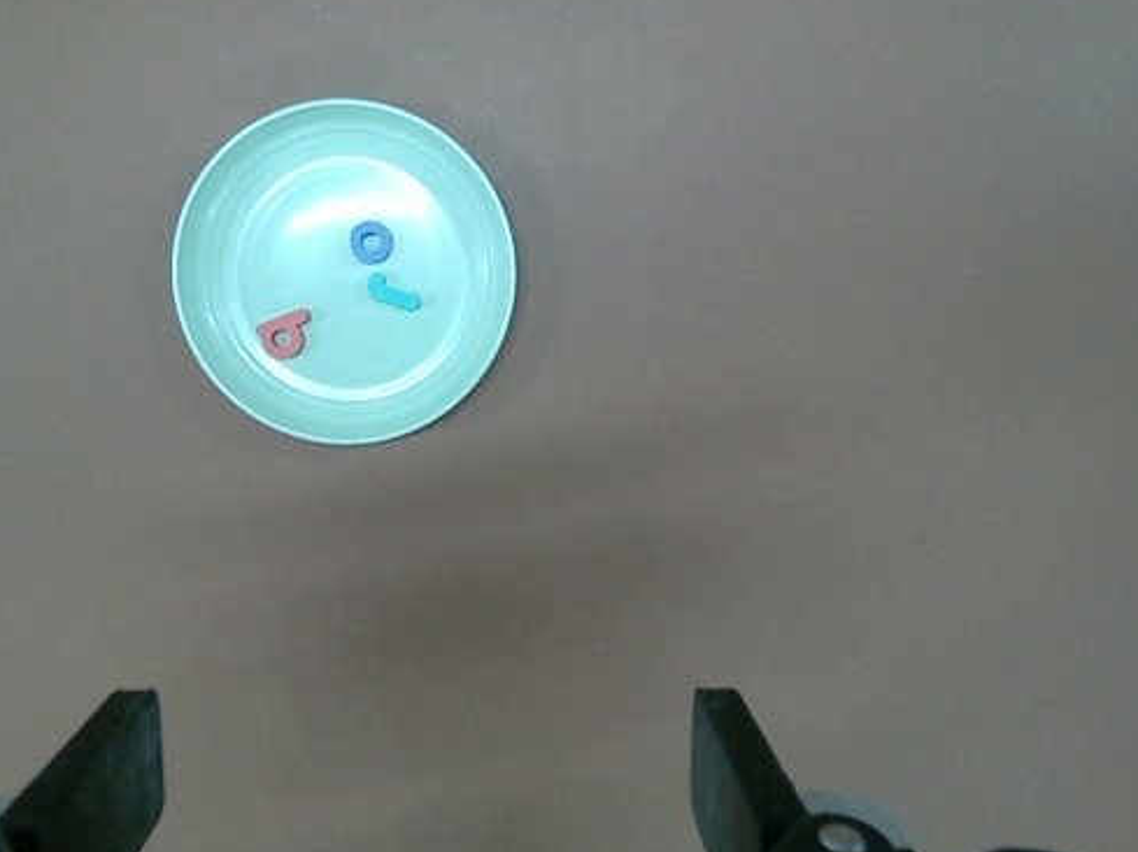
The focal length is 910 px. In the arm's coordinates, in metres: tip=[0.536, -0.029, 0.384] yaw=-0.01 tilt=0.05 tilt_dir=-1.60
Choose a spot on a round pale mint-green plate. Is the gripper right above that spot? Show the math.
Round pale mint-green plate: pixel (275, 208)
Where the gripper would land: (470, 387)
Offset right in the image ≈ -0.113 m
Offset up in the image ≈ 0.107 m
Image right, in the arm's axes = (cos(yaw), sin(yaw)) = (cos(-0.01), sin(-0.01)) = (1.000, -0.010)
Image up, in the arm's axes = (-sin(yaw), cos(yaw)) = (0.010, 1.000)
Move = offset right * image right + offset up * image up = -0.113 * (1.000, -0.010) + 0.107 * (0.010, 1.000) = (-0.112, 0.108) m
Target = tip + move = (0.536, -0.029) + (-0.112, 0.108) = (0.424, 0.079) m
Distance to move = sqrt((-0.112)^2 + 0.108^2) = 0.156 m
Lined up (within 0.02 m)? 0.156 >= 0.02, so no
